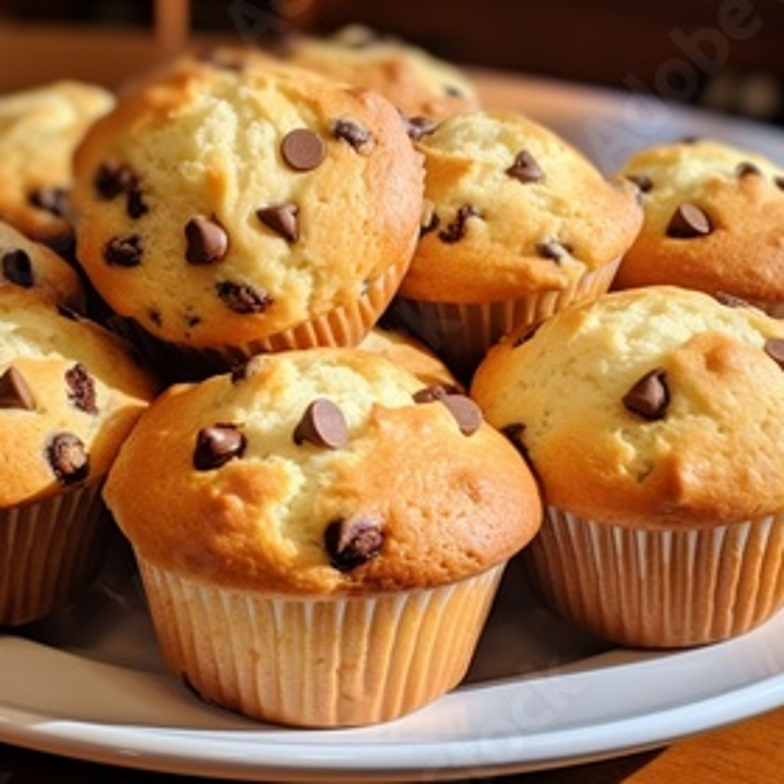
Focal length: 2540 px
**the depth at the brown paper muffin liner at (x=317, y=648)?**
44.0 cm.

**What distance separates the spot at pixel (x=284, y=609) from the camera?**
43.6 cm.

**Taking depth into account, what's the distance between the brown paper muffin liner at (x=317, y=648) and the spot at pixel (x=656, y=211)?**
14.2 cm.

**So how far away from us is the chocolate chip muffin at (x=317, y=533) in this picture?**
43.4 cm.

